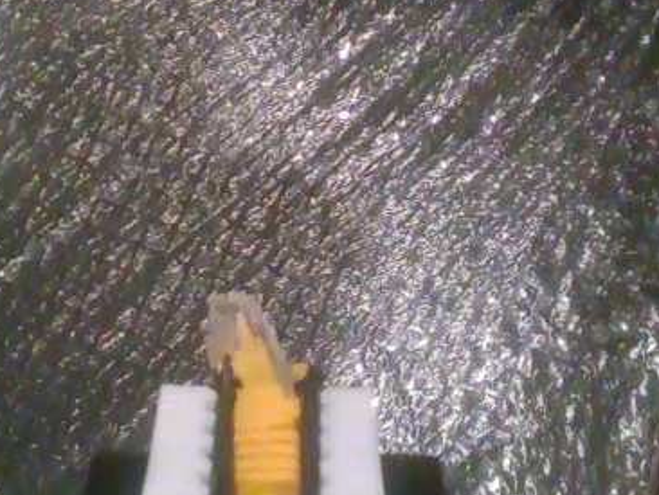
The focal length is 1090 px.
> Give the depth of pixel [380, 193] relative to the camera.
35.5 centimetres.
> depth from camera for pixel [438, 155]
35.6 centimetres.
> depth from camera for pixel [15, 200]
34.4 centimetres.
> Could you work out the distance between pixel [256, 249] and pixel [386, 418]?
6.9 centimetres.
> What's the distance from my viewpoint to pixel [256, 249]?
35.3 centimetres.
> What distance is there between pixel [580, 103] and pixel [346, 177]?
8.0 centimetres.
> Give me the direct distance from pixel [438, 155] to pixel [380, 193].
2.2 centimetres.
